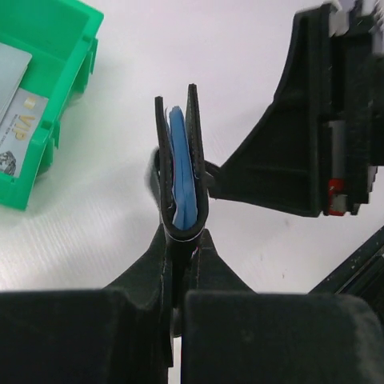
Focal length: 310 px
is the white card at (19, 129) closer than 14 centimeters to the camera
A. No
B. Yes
A. No
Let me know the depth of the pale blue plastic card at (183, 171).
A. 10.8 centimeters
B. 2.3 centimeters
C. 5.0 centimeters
A. 10.8 centimeters
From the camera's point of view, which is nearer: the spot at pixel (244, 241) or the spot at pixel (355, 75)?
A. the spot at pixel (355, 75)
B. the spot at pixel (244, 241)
A. the spot at pixel (355, 75)
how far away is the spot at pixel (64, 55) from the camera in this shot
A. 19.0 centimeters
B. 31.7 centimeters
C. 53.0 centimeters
B. 31.7 centimeters
